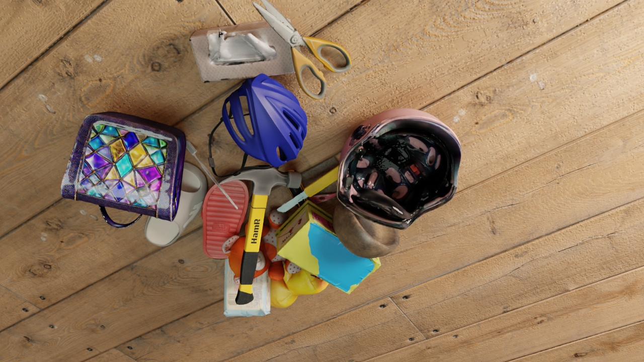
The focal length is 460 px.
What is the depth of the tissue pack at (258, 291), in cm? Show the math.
Edge pixels: (227, 260), (227, 317)
Real size across the line of sight ≈ 14.3 cm
Size in pixels = 317 - 260 = 57 px
Distance from the camera = focal length × real size / size in pixels = 460 × 14.3 / 57 = 115.4 cm
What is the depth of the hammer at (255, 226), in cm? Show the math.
Edge pixels: (238, 173), (251, 301)
Real size across the line of sight ≈ 27.7 cm
Size in pixels = √((251 - 238)² + (301 - 173)²) = 129 px
Distance from the camera = focal length × real size / size in pixels = 460 × 27.7 / 129 = 98.8 cm
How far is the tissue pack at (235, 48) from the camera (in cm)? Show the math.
Edge pixels: (195, 58), (290, 46)
Real size across the line of sight ≈ 17.2 cm
Size in pixels = √((290 - 195)² + (58 - 46)²) = 96 px
Distance from the camera = focal length × real size / size in pixels = 460 × 17.2 / 96 = 82.4 cm
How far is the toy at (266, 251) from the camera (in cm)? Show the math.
Edge pixels: (222, 245), (285, 220)
Real size across the line of sight ≈ 15.9 cm
Size in pixels = √((285 - 222)² + (245 - 220)²) = 68 px
Distance from the camera = focal length × real size / size in pixels = 460 × 15.9 / 68 = 107.6 cm
